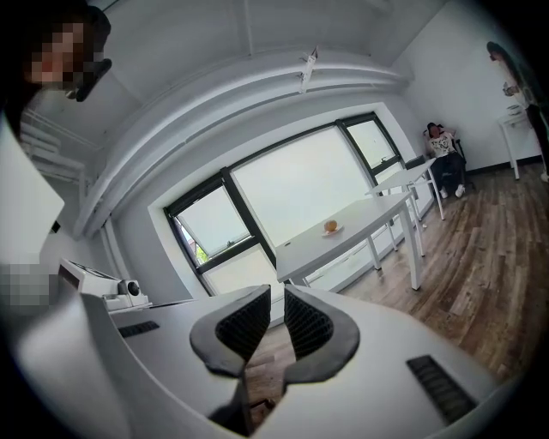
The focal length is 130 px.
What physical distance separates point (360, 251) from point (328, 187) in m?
0.859

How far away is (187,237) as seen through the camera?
1219mm

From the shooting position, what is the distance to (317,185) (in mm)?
1396

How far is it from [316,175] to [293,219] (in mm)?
573

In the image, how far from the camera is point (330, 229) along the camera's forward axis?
79.5cm

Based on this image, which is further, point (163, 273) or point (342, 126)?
point (342, 126)

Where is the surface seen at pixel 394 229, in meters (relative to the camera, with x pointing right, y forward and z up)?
(1.468, 1.273, -0.137)

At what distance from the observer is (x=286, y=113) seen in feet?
3.581

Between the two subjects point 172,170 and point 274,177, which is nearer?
point 172,170

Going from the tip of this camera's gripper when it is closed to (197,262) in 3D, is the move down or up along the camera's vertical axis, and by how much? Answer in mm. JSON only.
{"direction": "down", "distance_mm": 422}

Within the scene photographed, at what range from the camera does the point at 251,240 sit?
50.07 inches

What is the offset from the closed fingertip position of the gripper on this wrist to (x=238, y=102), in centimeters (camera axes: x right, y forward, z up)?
(-25.6, 60.9, 87.0)

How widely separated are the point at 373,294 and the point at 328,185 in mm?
1194

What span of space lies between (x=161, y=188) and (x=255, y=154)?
0.967 m

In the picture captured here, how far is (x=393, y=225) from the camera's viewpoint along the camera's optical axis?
4.251 ft

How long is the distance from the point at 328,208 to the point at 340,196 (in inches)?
8.85

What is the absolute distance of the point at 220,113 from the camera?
74.6 centimetres

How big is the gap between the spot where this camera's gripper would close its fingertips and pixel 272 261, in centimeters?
126.1

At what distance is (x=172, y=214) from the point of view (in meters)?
1.159

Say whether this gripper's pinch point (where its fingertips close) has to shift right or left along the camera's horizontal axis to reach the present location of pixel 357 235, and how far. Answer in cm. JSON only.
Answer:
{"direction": "right", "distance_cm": 41.7}

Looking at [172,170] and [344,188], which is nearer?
[172,170]

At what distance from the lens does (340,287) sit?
119.2 centimetres

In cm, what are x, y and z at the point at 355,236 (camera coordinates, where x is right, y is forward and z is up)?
(40.0, 58.5, -9.0)

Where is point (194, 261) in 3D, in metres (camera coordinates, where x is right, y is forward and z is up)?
(-0.860, 1.210, -0.464)

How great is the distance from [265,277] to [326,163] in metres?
1.463
